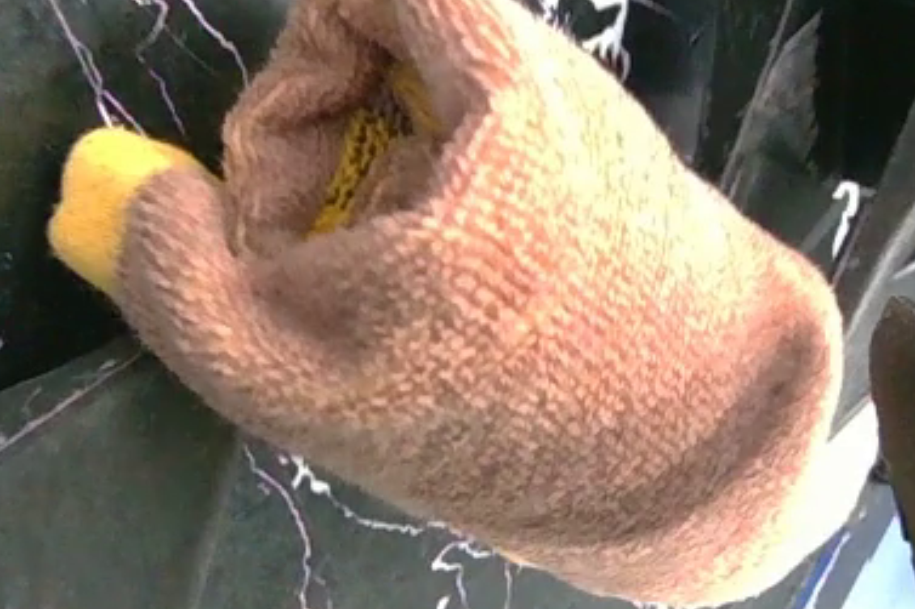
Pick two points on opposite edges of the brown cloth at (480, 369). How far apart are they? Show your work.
True size ≈ 5.0 cm
Edges: (379, 495), (664, 140)
Apparent size = sqrt((664 - 379)^2 + (495 - 140)^2) = 455 px
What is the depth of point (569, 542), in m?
0.125
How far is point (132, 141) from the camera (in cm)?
11.8
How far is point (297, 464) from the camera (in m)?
0.170
